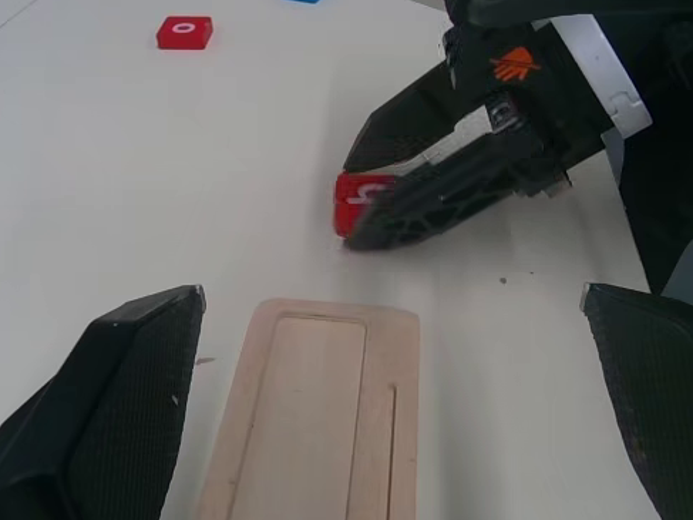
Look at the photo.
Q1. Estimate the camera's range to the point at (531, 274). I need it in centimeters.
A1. 25.2

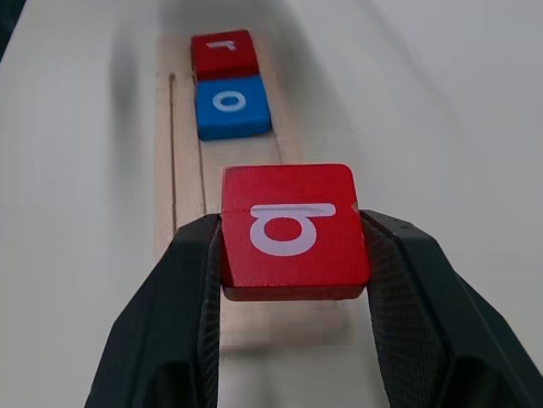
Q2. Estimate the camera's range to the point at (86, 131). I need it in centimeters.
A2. 21.3

